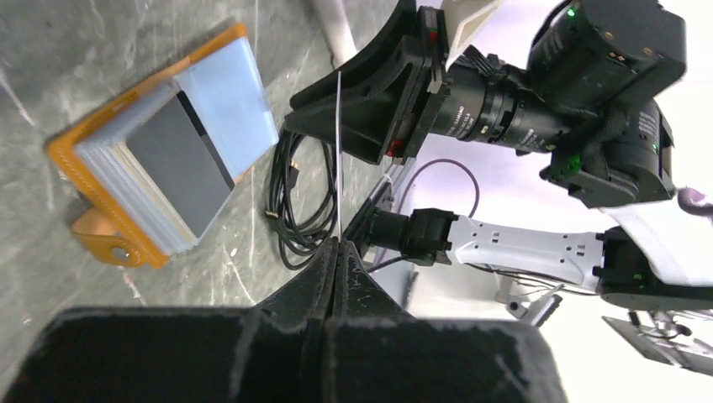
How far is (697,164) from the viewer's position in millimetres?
622

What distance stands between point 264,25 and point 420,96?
16.0 cm

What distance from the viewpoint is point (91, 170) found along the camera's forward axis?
0.626 feet

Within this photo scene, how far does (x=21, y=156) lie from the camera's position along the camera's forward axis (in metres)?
0.168

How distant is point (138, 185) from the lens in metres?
0.204

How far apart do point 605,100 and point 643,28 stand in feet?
0.141

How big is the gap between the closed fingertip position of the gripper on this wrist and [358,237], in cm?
43.6

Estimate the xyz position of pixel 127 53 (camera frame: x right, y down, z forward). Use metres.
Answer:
(-0.130, -0.086, 0.204)

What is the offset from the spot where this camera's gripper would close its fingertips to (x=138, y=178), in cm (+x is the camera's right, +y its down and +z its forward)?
(-11.6, -3.2, 5.3)

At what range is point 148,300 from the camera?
0.250 metres

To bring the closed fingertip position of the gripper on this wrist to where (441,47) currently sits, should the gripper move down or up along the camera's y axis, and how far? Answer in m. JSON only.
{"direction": "up", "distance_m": 0.111}

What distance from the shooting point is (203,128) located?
0.244 meters

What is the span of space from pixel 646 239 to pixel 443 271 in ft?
2.335

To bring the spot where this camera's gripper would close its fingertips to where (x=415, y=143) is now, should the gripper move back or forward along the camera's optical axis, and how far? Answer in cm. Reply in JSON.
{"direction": "forward", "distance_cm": 11.2}

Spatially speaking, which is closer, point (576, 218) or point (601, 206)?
point (601, 206)

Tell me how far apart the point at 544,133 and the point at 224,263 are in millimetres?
275

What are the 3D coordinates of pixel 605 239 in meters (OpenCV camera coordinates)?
(0.313, 0.045, 0.449)

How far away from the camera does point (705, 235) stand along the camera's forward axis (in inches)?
12.38

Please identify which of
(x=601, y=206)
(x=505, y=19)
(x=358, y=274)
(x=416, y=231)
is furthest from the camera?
(x=505, y=19)

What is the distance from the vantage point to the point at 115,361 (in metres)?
0.031

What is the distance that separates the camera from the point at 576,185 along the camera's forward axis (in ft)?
0.871

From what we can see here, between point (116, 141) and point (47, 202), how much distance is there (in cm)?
4.5

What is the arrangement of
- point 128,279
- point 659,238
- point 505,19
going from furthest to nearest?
point 505,19
point 659,238
point 128,279

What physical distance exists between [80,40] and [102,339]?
21.2 cm

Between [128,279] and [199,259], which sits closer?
[128,279]

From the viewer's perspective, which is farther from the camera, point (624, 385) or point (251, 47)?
point (624, 385)

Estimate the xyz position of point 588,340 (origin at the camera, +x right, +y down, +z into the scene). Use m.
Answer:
(0.575, 0.337, 0.884)
